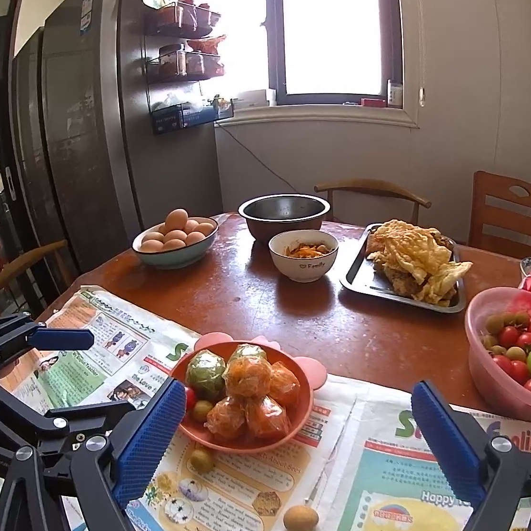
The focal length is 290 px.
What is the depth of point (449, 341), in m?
0.353
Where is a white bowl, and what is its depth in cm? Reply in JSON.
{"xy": [300, 269], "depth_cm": 43.5}
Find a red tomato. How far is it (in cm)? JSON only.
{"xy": [506, 338], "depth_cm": 30.0}
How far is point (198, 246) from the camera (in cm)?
50.4
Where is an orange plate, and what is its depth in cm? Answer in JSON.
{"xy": [300, 413], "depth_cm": 25.9}
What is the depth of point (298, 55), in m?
0.953
